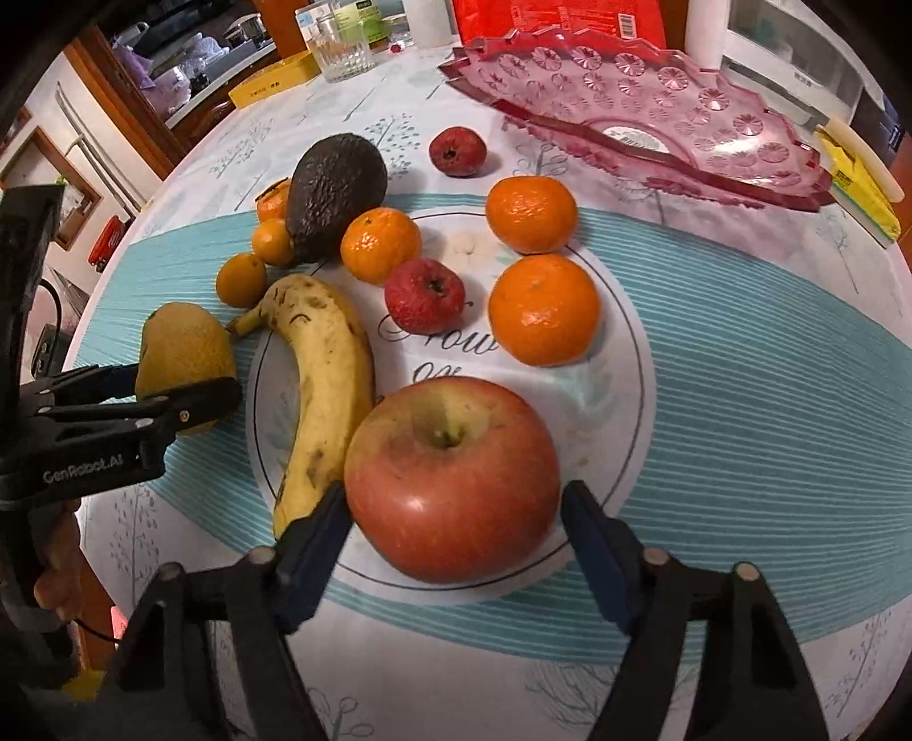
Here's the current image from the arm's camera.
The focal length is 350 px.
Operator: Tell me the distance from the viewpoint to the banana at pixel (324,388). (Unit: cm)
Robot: 12.7 cm, roughly.
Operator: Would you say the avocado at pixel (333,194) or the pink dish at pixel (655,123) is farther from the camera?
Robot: The pink dish is deeper.
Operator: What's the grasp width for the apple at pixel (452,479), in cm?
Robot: Around 6.1 cm, I'd say.
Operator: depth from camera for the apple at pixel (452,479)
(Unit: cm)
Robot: Estimated at 8.4 cm.
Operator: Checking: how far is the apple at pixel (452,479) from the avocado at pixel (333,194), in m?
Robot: The distance is about 0.155 m.
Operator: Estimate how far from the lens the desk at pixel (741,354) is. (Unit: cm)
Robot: Looks like 13.4 cm.
